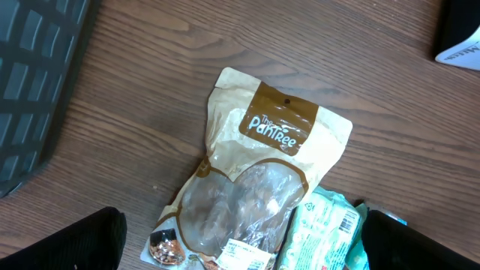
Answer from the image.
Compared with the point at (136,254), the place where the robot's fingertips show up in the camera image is higher.
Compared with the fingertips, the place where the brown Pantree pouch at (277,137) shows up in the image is higher.
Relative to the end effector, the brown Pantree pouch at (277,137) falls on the right.
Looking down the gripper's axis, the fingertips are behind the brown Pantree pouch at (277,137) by 0.155 metres.
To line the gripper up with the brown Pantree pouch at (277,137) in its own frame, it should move 0.039 metres right and 0.040 metres down.
